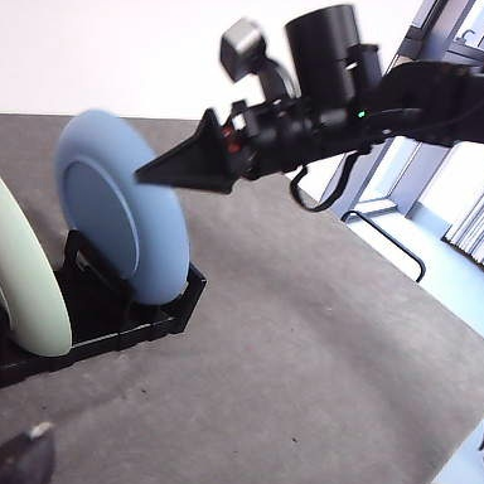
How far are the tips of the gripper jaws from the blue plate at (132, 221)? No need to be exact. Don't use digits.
four hundred two millimetres
